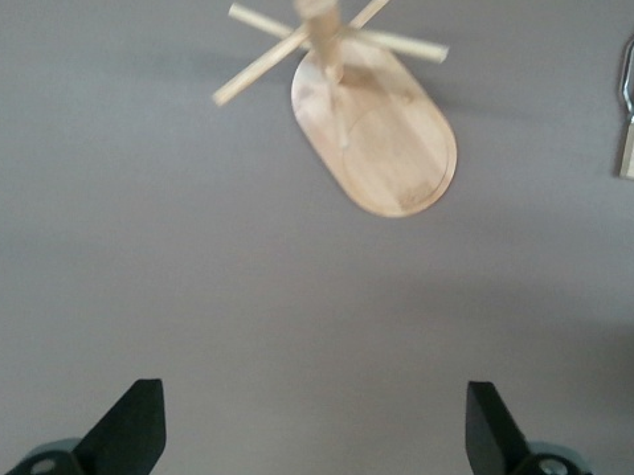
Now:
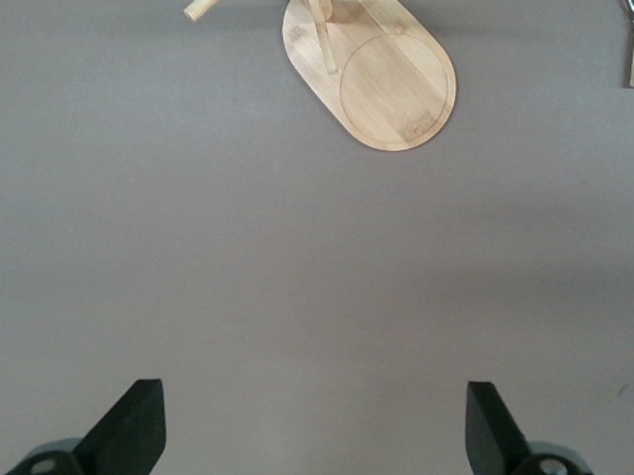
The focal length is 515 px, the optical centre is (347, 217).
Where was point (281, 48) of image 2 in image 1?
[288, 104]
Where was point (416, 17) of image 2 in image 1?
[424, 90]
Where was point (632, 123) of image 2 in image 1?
[618, 211]
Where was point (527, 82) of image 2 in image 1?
[524, 162]
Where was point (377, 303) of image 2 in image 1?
[359, 363]
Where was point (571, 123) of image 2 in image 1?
[562, 206]
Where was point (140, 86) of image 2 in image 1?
[142, 126]
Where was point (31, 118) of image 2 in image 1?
[23, 146]
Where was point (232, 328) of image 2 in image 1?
[210, 376]
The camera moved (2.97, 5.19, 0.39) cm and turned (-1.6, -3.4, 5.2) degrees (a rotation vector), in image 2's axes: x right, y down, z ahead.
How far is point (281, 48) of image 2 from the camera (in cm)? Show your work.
In image 1: (288, 104)
Lens distortion: small
Corrected for the turn = (288, 104) rotated by (1.6, 3.4, -5.2) degrees = (308, 94)
Disparity in y = 94 - 48 = 46 px
Pixels from centre = 94 - 217 = -123 px
Depth = (focal length * move down - pixels from centre * move ahead) / disparity = (515 * 5.19 - (-123) * 0.39) / 46 = (2672.85 - (-47.97)) / 46 = 2720.82 / 46 = 59.1 cm
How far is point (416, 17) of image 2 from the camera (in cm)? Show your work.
In image 1: (424, 90)
Lens distortion: small
Corrected for the turn = (424, 90) rotated by (1.6, 3.4, -5.2) degrees = (443, 65)
Disparity in y = 65 - 17 = 48 px
Pixels from centre = 65 - 217 = -152 px
Depth = (focal length * move down - pixels from centre * move ahead) / disparity = (515 * 5.19 - (-152) * 0.39) / 48 = (2672.85 - (-59.28)) / 48 = 2732.13 / 48 = 56.9 cm
